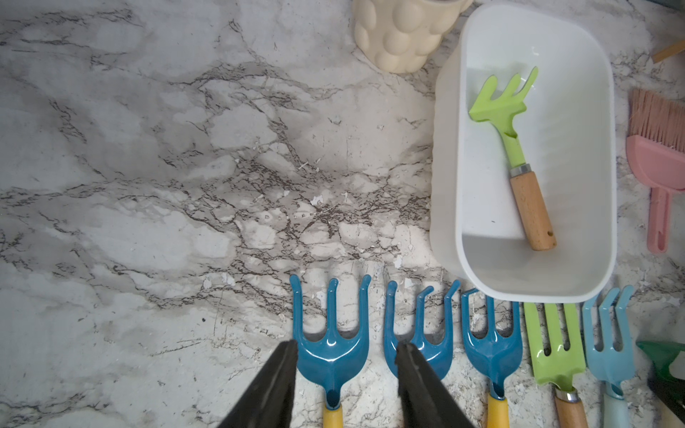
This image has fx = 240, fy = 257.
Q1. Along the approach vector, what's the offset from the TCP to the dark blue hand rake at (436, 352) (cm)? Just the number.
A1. 9.3

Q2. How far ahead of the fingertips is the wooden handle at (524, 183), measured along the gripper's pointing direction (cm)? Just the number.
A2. 18.3

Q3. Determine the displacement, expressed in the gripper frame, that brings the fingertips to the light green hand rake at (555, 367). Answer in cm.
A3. right 23.2; down 17.0; forward 10.4

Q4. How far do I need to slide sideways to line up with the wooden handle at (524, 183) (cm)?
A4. right 19.2

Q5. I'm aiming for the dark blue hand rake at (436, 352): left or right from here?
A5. right

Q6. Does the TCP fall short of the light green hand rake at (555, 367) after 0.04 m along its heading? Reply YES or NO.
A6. YES.

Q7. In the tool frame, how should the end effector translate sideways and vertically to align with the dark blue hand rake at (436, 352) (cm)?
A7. right 8.9; down 13.0

